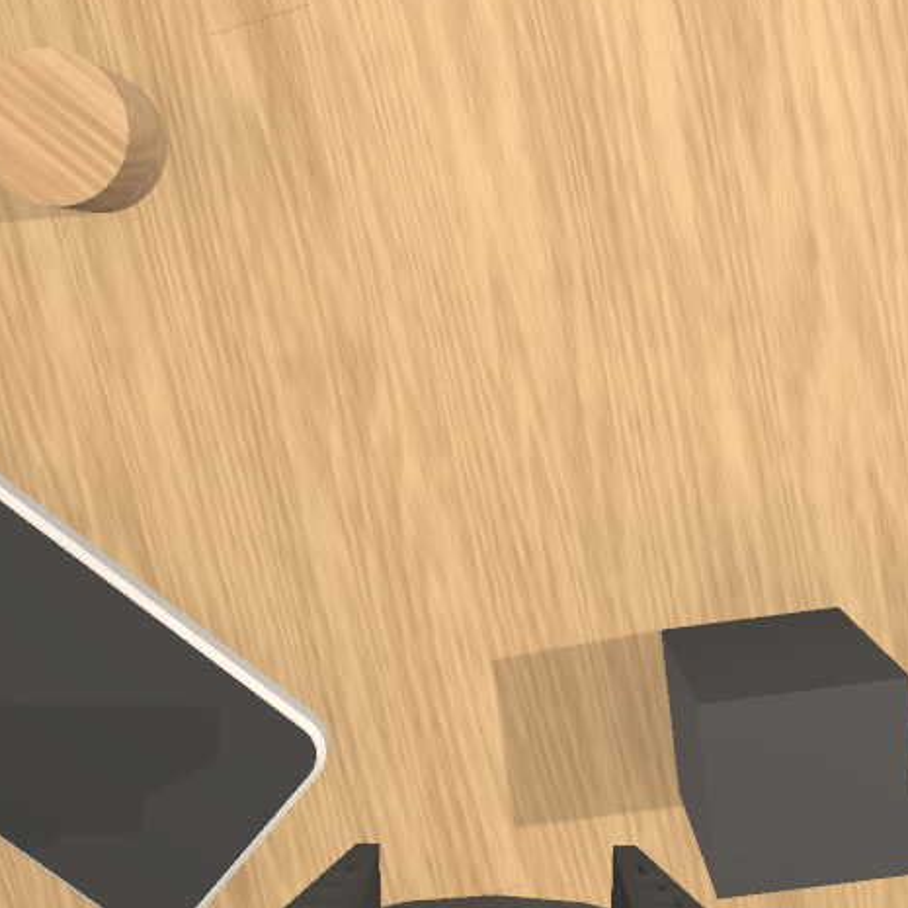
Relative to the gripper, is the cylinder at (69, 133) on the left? yes
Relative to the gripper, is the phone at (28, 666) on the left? yes
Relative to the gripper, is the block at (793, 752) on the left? no
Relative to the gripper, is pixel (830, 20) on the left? no
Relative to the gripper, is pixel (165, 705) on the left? yes
